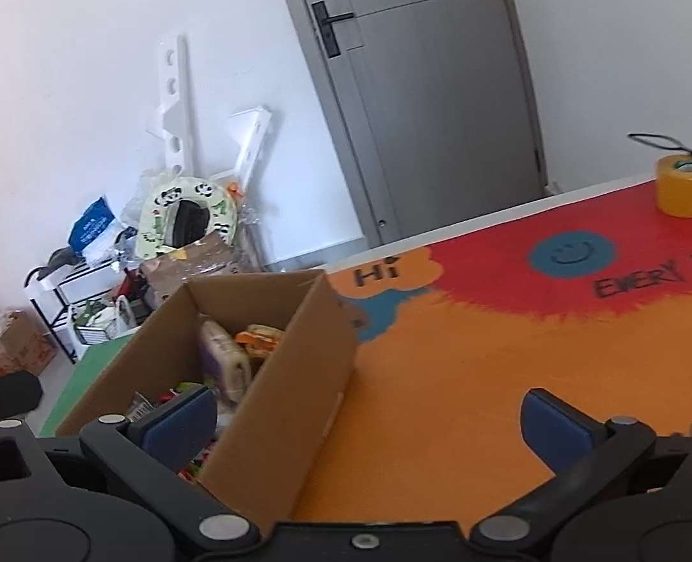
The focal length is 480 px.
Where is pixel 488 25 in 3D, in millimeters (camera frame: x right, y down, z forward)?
(573, -1043, 1690)

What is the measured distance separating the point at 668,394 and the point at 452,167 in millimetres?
1827

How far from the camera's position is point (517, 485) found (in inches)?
10.75

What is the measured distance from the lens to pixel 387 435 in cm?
34.7

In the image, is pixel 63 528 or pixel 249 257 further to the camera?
pixel 249 257

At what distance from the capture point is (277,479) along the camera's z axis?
11.08 inches

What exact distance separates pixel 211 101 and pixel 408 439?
1803mm

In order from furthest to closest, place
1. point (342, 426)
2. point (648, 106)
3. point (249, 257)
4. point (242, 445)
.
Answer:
1. point (249, 257)
2. point (648, 106)
3. point (342, 426)
4. point (242, 445)

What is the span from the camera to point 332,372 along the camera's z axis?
36.0 cm

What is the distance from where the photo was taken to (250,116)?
177.7 centimetres

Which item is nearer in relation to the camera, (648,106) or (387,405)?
(387,405)

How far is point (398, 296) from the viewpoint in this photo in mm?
501

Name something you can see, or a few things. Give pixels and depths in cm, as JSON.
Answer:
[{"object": "yellow tape roll", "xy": [685, 187], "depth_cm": 43.1}, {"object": "box", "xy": [289, 398], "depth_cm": 30.8}]

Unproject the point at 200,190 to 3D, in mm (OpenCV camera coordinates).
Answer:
(-528, -327, 1658)

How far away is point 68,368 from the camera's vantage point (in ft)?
7.061

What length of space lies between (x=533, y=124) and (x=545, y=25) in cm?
53.3

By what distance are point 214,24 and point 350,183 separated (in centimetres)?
88.8

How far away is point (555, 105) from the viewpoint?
1630mm
